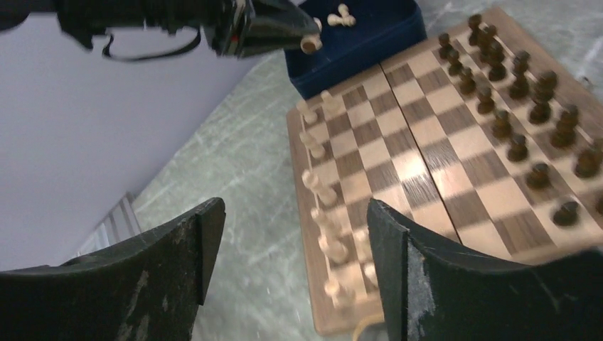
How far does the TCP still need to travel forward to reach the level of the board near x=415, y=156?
12.6 cm
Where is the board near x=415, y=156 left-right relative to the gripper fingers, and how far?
11.4 cm to the right
